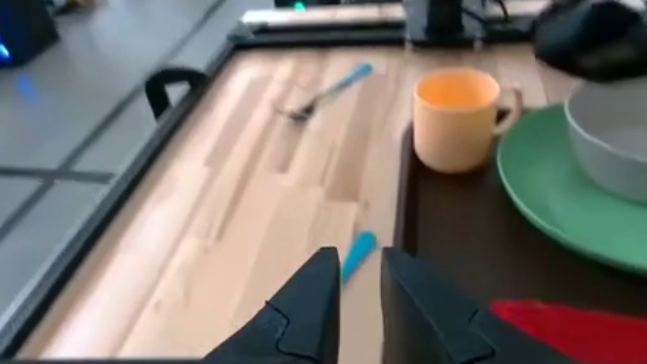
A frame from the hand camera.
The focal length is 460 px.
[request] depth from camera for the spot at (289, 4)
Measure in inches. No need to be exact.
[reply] 85 inches
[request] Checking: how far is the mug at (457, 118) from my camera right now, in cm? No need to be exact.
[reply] 45 centimetres
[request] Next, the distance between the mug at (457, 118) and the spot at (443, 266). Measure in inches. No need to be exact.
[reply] 6 inches
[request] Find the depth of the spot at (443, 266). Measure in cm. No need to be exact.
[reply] 42 centimetres
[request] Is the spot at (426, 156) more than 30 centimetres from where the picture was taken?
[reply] yes
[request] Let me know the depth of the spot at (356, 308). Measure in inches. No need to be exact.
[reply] 16 inches
